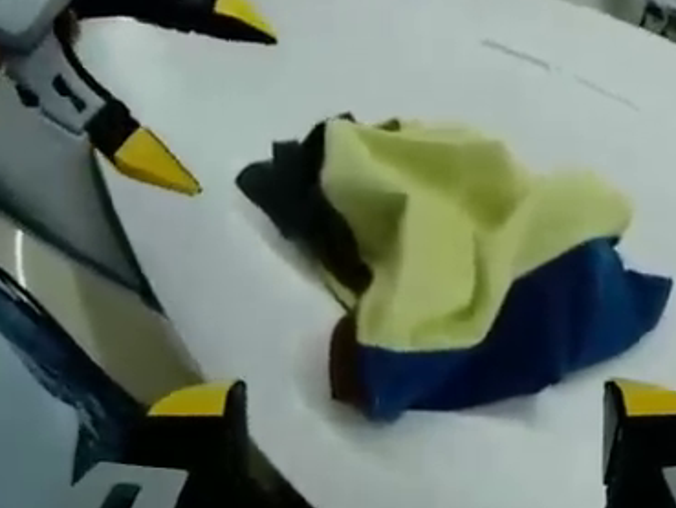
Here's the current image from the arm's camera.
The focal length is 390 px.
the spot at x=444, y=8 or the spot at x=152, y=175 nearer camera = spot at x=152, y=175
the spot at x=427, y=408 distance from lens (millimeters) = 196
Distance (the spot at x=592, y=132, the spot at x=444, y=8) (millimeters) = 504
